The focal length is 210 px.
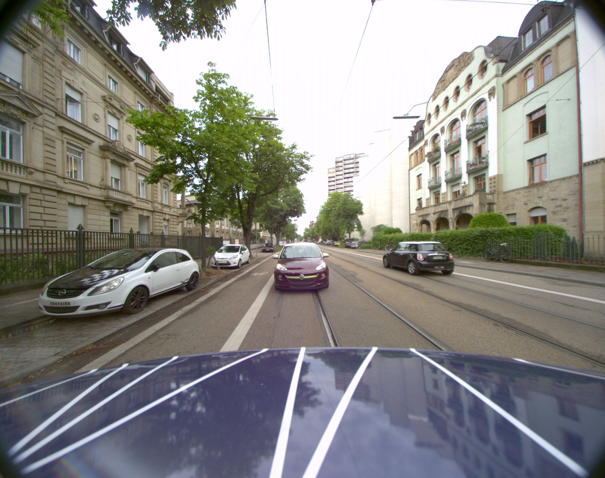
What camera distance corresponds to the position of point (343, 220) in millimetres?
46533

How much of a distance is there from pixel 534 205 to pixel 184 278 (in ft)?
75.5

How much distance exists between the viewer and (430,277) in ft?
25.3

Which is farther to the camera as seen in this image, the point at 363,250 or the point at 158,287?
the point at 363,250

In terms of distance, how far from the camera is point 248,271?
40.1 feet

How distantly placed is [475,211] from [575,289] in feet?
46.6

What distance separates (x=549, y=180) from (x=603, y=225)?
13.8ft

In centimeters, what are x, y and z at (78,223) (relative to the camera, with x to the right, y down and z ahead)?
(-1507, -118, 1420)

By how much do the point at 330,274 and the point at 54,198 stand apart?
16.6 metres

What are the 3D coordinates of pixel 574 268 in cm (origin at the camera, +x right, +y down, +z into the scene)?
(1128, 114, 887)

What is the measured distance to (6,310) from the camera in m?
5.22

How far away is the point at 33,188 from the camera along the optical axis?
11536 millimetres

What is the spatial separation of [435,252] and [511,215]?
16.3 meters

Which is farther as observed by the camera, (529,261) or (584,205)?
(584,205)

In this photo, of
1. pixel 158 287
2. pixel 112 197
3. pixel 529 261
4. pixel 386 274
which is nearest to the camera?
pixel 158 287

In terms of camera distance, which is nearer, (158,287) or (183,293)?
(158,287)

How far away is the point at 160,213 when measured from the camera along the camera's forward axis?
2208cm

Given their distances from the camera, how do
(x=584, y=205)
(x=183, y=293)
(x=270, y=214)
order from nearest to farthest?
(x=183, y=293)
(x=584, y=205)
(x=270, y=214)

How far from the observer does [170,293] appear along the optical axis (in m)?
6.12

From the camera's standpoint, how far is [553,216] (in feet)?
47.8

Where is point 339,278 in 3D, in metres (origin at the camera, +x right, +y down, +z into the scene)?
(1.51, 1.56, 8.92)

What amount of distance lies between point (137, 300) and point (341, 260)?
1314cm

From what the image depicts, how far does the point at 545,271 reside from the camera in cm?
934
